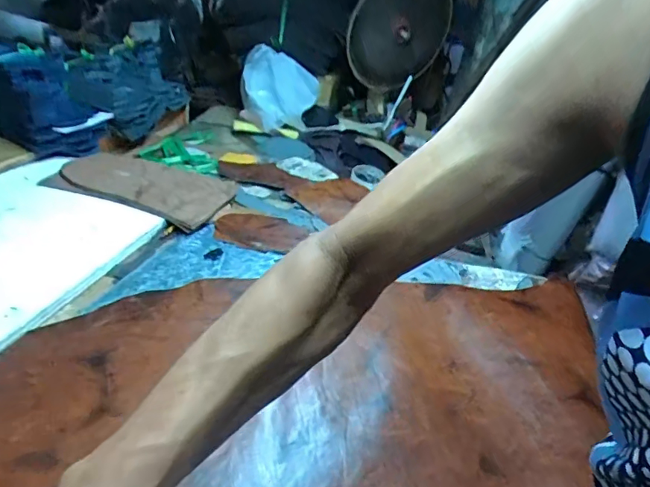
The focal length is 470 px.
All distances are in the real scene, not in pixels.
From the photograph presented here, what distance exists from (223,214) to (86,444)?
1.584 feet

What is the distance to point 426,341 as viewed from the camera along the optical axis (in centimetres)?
60.5

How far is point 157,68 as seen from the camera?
1299 millimetres

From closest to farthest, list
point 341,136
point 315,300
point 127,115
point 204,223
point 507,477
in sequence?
point 315,300 → point 507,477 → point 204,223 → point 127,115 → point 341,136

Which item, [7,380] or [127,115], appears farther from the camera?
[127,115]

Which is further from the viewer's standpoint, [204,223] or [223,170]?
[223,170]

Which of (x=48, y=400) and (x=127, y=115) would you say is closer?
(x=48, y=400)

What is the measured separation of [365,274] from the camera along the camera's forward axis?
0.332m

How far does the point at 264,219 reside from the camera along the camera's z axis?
0.859 m

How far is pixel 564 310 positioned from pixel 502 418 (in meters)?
0.241

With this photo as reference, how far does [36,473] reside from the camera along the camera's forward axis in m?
0.401

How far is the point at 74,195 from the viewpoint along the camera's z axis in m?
0.786

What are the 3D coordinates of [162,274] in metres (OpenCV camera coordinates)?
(-0.236, 0.045, 0.684)

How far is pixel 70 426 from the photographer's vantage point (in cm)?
44.3

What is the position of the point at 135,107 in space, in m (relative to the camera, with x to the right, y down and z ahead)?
(-0.449, -0.322, 1.110)

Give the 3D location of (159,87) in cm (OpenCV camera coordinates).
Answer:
(-43.1, -40.8, 122.5)

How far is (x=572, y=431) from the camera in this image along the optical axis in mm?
484

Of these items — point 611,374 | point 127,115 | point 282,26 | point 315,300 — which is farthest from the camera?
point 282,26

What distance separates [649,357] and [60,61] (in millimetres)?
1008

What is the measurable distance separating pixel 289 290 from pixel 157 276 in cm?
41.5

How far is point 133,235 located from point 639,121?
0.706 meters

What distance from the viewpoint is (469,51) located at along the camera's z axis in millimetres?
1732

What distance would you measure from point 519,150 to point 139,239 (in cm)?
63.3
